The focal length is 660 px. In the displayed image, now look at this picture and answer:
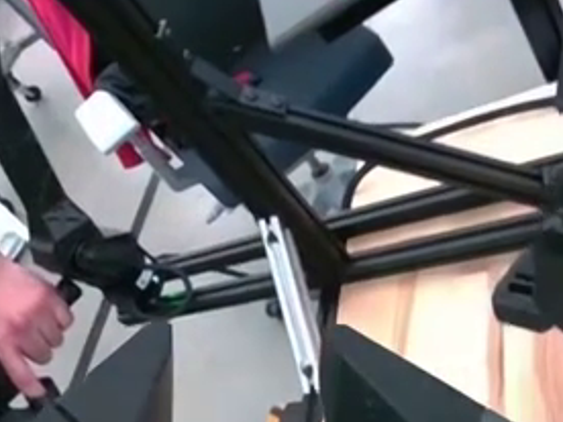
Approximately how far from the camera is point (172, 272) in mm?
742

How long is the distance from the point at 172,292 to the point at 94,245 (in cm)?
10.4

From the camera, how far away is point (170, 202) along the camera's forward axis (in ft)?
8.12

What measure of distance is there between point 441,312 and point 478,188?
108 millimetres

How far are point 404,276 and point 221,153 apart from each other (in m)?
0.20

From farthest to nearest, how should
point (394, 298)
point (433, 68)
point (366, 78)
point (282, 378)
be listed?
1. point (433, 68)
2. point (282, 378)
3. point (366, 78)
4. point (394, 298)

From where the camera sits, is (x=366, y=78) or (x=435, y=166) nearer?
(x=435, y=166)

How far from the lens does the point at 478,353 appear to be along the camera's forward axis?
0.51 metres

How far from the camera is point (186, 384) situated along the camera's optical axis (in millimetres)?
1845

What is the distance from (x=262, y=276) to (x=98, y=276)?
18.4 centimetres

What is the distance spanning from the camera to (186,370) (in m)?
1.88

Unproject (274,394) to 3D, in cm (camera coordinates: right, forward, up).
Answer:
(-2.2, 164.9, -45.8)

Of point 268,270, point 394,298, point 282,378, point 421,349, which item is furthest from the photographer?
point 282,378

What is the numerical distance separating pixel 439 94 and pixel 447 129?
57.56 inches

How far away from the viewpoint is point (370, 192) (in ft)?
2.21

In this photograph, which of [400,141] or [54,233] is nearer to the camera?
[400,141]

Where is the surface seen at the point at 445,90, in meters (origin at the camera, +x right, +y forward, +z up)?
(0.476, 2.069, 0.355)

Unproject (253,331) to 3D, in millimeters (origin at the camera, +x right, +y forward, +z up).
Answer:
(-81, 1837, -335)

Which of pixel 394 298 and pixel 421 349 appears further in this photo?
pixel 394 298

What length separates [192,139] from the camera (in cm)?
51.1

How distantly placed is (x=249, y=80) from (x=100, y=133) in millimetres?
372

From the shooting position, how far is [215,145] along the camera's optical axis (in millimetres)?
514

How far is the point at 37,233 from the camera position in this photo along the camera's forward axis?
682mm
